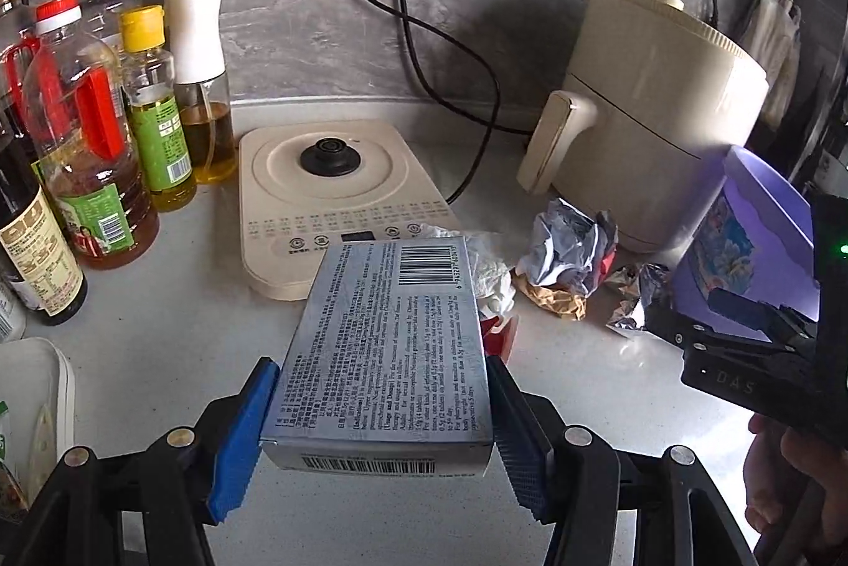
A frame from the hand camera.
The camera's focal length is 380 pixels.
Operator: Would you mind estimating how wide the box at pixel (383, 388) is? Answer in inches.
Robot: 2.3in
